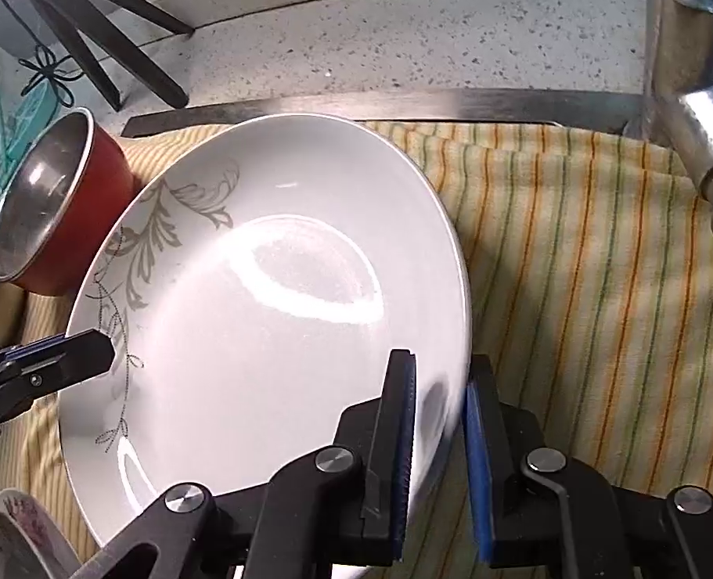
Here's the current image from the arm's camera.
Query: Along the viewing direction, how far away is pixel x=91, y=19 (centimeters)?
Result: Looks like 26.8 centimetres.
Query: Which is further off, pixel x=357, y=169 or pixel x=235, y=70?
Result: pixel x=235, y=70
Query: What depth does the camera see pixel x=109, y=438 at (centimeters)?
Result: Maybe 18.2 centimetres.
Query: How far back from the lens is pixel x=502, y=216 (centimeters)?
Result: I'd say 16.1 centimetres.
Query: How far is pixel x=37, y=432 to pixel x=502, y=216 (centimeters)?
Result: Best guess: 30.0 centimetres.
